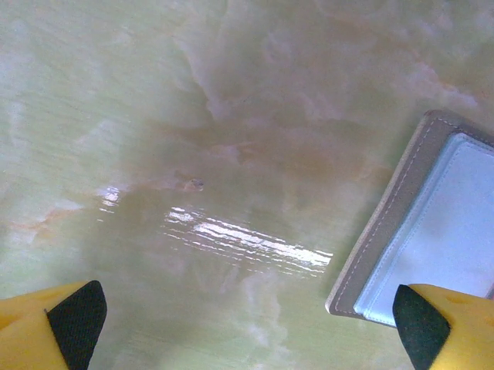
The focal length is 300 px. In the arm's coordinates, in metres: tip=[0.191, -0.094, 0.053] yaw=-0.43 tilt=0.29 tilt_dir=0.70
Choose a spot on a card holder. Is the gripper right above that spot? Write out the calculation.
Card holder: pixel (440, 216)
Spot straight below the gripper: (239, 226)
Gap right in the picture ≈ 0.089 m
Gap up in the picture ≈ 0.006 m
Picture right, in the arm's axes = (cos(yaw), sin(yaw)) = (cos(-0.43), sin(-0.43)) = (0.909, -0.417)
Picture up, in the arm's axes = (-sin(yaw), cos(yaw)) = (0.417, 0.909)
Move = gap right × picture right + gap up × picture up = 0.089 × (0.909, -0.417) + 0.006 × (0.417, 0.909) = (0.083, -0.032) m
New position = tip + move = (0.191, -0.094) + (0.083, -0.032) = (0.274, -0.126) m
Length of the move = √(0.083² + (-0.032)²) = 0.089 m
Lined up (within 0.02 m)? 0.089 ≥ 0.02, so no
